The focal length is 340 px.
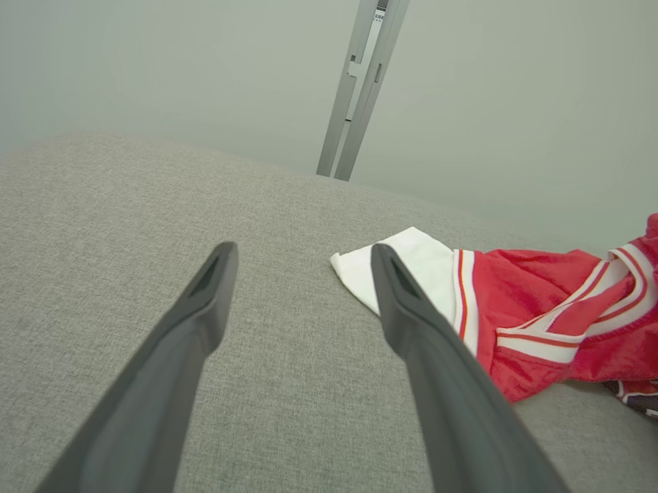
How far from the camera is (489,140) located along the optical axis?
2.409 ft

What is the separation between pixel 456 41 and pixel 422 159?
9.15 inches

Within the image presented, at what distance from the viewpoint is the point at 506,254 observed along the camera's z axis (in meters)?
0.337

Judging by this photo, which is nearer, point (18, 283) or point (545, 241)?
point (18, 283)

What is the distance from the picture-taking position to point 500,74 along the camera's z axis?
663mm

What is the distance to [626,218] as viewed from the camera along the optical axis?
85.2 centimetres

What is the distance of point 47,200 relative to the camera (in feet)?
0.870

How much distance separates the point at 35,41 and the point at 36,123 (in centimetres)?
17.3

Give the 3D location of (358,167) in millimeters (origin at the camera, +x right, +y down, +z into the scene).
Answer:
(66, -181, 765)

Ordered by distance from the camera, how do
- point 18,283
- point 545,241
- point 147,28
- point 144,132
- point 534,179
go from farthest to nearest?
point 534,179 > point 144,132 > point 147,28 > point 545,241 > point 18,283

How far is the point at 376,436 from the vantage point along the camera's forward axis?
191 millimetres

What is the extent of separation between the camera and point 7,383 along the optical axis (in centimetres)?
15.3

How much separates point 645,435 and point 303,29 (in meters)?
0.695

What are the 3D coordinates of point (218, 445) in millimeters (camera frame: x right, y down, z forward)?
(-56, 101, 165)

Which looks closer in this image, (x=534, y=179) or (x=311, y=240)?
(x=311, y=240)

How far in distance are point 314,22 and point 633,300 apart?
617 millimetres

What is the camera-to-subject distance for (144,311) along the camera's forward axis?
0.678 ft

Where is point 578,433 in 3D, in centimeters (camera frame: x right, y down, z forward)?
(16.1, 12.2, 22.9)

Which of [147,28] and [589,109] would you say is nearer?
[147,28]

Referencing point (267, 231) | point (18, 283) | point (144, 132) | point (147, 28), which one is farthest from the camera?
point (144, 132)

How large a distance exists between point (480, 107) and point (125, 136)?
25.99 inches

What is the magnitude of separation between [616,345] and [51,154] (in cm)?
55.1

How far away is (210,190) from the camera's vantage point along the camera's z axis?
0.344 meters
